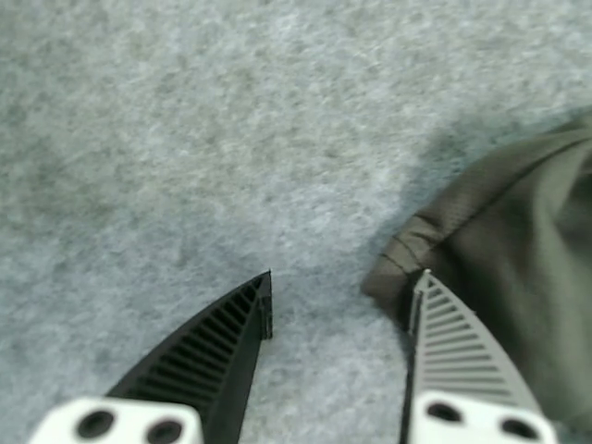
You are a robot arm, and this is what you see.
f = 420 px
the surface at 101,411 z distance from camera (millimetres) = 73
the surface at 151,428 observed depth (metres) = 0.071
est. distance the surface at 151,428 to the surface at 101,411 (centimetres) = 1.0
